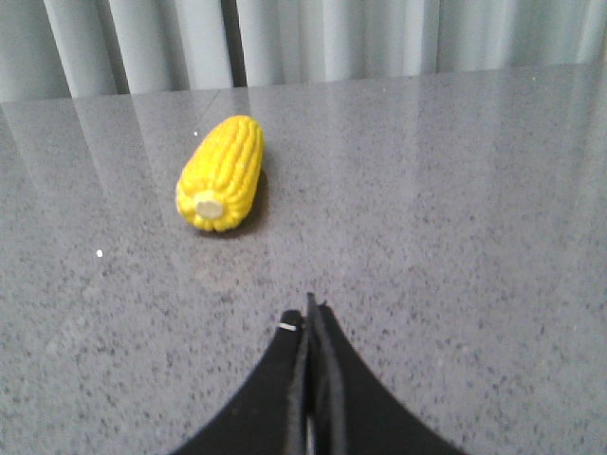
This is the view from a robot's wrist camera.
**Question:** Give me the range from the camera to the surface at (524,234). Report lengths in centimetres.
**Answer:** 28.5 centimeters

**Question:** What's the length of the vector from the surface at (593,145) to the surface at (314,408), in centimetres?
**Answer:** 40.2 centimeters

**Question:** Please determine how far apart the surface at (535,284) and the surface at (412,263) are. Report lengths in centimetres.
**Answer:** 6.3 centimeters

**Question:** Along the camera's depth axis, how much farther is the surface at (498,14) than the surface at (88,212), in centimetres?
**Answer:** 27.2 centimeters

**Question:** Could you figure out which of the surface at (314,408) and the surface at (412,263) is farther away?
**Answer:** the surface at (412,263)

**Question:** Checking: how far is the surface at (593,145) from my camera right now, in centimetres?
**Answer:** 39.6 centimeters

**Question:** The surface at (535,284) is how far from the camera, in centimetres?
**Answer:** 24.2 centimeters

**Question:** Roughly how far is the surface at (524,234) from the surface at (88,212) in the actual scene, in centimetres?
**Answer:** 30.4 centimeters

